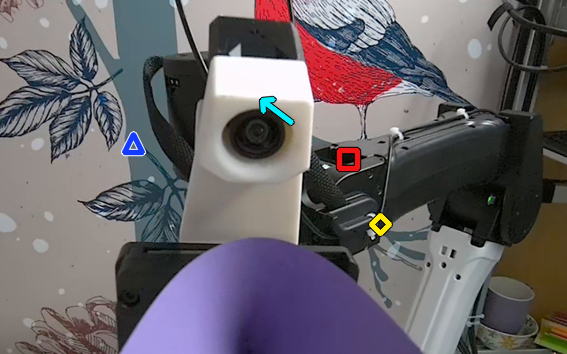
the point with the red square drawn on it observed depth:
0.34 metres
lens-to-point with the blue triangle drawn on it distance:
0.70 metres
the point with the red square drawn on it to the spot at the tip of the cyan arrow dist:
0.21 metres
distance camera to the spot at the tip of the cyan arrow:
0.14 metres
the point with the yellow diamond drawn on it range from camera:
0.34 metres
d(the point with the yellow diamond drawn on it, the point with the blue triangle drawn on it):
0.48 metres
